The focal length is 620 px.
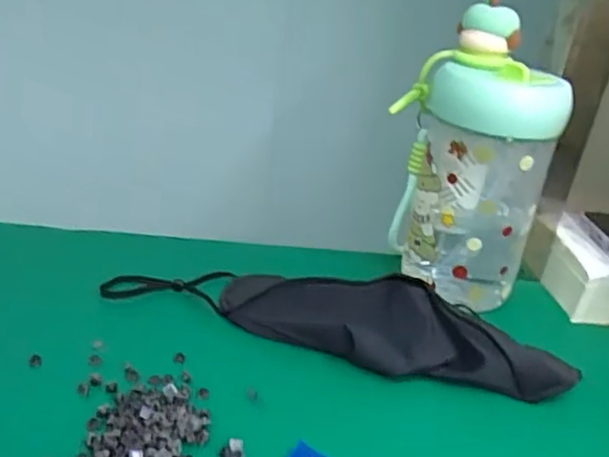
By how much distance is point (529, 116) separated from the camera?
0.365 metres

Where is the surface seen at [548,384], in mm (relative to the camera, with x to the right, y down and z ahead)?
(139, 89, 352)

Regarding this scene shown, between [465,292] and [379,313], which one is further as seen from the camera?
[465,292]

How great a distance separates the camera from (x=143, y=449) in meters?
0.281

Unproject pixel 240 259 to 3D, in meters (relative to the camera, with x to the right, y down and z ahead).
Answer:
(-0.047, 0.023, 0.456)

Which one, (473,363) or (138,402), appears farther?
(473,363)

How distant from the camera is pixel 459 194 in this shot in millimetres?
431

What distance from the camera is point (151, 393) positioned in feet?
1.057

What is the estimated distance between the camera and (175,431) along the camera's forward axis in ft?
0.964

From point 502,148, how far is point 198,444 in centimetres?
24.4

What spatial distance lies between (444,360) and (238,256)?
0.559ft

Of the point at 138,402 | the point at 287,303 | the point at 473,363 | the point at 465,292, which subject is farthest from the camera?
the point at 465,292

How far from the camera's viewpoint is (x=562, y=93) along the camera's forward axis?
1.238 ft

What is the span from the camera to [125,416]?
301mm

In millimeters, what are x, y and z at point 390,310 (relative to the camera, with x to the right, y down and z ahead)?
(54, 52, 389)

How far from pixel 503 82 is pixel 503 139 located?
0.034 metres

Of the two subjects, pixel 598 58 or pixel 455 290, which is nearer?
pixel 598 58

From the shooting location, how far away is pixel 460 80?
395 mm

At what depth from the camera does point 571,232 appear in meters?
0.468

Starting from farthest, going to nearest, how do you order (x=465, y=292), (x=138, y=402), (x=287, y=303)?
1. (x=465, y=292)
2. (x=287, y=303)
3. (x=138, y=402)

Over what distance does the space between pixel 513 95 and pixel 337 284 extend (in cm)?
15.6

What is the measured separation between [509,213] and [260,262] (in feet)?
0.611
